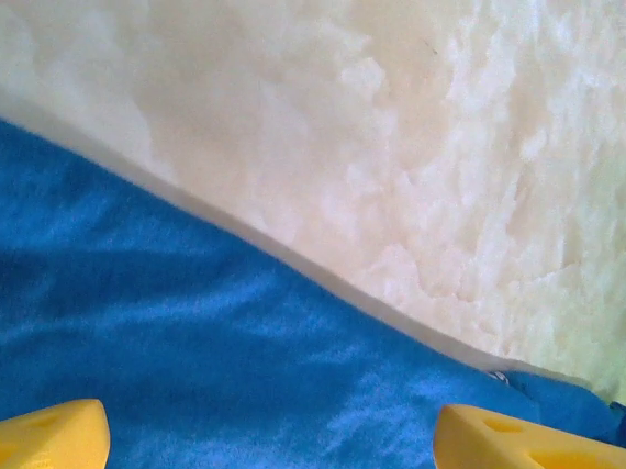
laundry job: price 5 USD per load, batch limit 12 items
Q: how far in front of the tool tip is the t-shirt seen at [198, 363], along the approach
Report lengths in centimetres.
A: 3.6
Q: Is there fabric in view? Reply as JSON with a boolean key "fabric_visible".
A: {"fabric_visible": true}
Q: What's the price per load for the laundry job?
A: The price is 5 USD per load.
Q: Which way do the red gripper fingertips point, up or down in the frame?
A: The gripper fingertips are yellow, not red, and they point up into the frame.
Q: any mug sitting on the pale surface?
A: No, no mug there.
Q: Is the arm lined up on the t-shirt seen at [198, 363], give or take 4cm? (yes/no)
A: Yes.
